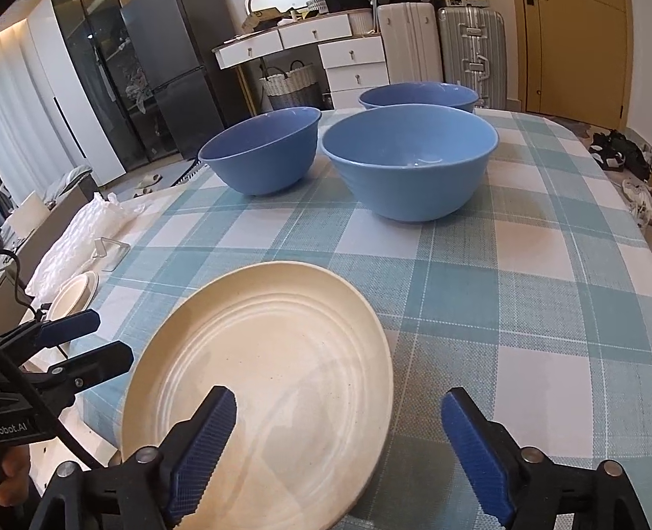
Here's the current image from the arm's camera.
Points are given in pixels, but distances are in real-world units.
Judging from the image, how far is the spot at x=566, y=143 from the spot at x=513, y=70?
210.3cm
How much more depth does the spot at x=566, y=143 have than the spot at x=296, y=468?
27.1cm
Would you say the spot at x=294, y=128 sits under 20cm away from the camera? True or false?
false
